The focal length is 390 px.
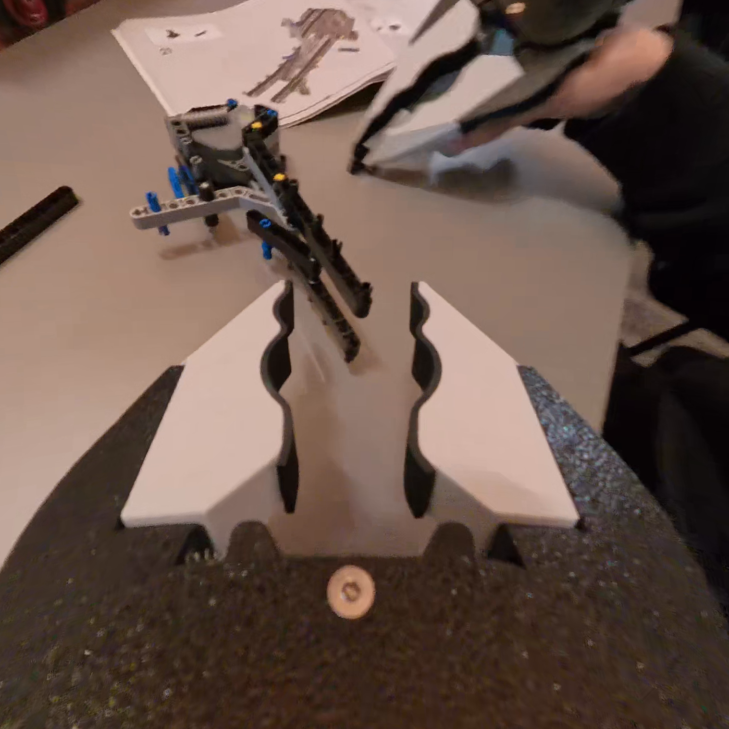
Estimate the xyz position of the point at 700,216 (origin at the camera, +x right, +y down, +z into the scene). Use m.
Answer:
(0.222, -0.101, 0.254)

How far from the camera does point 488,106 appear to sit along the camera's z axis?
8.12 inches

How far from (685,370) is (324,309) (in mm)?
245

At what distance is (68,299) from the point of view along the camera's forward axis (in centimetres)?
17.8

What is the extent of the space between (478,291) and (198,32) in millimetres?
286

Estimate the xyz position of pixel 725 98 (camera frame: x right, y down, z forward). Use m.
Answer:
(0.206, -0.154, 0.212)

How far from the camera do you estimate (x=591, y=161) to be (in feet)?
1.096

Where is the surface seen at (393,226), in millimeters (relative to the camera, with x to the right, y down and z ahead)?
(18, -93, 247)

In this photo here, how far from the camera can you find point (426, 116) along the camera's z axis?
0.725 ft

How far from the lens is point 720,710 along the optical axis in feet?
0.162

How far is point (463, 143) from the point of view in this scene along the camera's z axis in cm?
25.1

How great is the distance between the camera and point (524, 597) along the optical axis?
0.054 m

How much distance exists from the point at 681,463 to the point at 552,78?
21.9cm

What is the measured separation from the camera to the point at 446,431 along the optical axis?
0.262ft

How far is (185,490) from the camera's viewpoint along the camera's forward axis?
68mm

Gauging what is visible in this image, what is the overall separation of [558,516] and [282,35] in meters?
0.362

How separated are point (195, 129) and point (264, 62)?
125mm

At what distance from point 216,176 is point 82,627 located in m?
0.210
